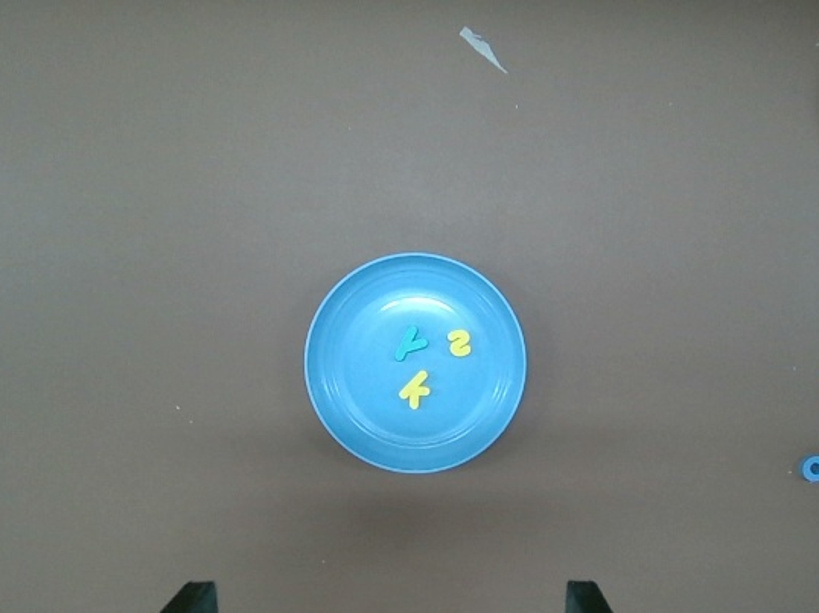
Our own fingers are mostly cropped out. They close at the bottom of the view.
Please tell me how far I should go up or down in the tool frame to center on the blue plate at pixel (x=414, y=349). up: 5.0 cm
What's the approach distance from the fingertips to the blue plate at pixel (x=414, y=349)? 38.0 cm
